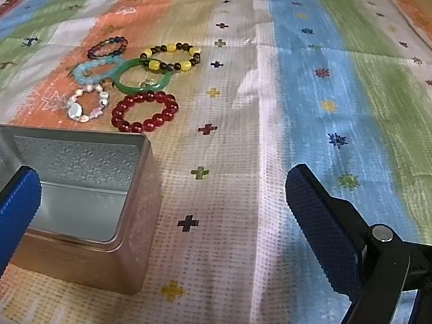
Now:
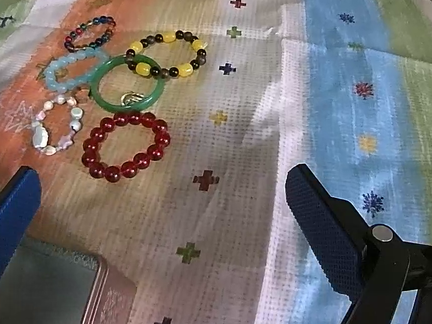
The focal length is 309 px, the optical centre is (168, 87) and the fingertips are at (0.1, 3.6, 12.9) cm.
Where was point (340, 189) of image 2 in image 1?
[310, 131]
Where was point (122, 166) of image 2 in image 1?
[144, 122]
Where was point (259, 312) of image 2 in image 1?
[261, 204]
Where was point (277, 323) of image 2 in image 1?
[277, 217]
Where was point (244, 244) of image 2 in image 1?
[241, 161]
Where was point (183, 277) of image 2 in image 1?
[198, 188]
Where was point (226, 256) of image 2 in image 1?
[228, 169]
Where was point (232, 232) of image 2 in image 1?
[231, 156]
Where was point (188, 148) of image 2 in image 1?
[193, 112]
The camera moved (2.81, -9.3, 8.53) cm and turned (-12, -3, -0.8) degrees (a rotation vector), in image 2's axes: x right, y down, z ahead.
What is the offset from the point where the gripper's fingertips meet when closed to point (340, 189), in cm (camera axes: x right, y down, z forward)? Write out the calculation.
In image 1: (310, 131)
Lens distortion: too large to triangulate
Estimated depth: about 20.1 cm
Right of the camera: about 13.2 cm
Down from the camera: about 7.9 cm
Offset = (right, down, depth) - fingertips = (13.2, 7.9, 20.1) - (0.1, 3.6, 12.9) = (13.1, 4.3, 7.2) cm
Between the fingers? no
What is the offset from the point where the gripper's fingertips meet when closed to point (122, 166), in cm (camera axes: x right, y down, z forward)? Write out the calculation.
In image 1: (144, 122)
Lens distortion: small
Corrected for the turn = (144, 122) rotated by (12, 3, 0.8) degrees = (160, 57)
Shift in y = 57 - 166 = -109 px
Pixels from centre = 57 - 87 = -30 px
Depth = (focal length * move down - pixels from centre * move ahead) / shift = (309 * (-9.3) - (-30) * 8.53) / (-109) = (-2873.7 - (-255.9)) / (-109) = -2617.8 / (-109) = 24.0 cm
Right of the camera: about -3.6 cm
Down from the camera: about 6.3 cm
Offset = (right, down, depth) - fingertips = (-3.6, 6.3, 24.0) - (0.1, 3.6, 12.9) = (-3.7, 2.7, 11.1) cm
Between the fingers? no
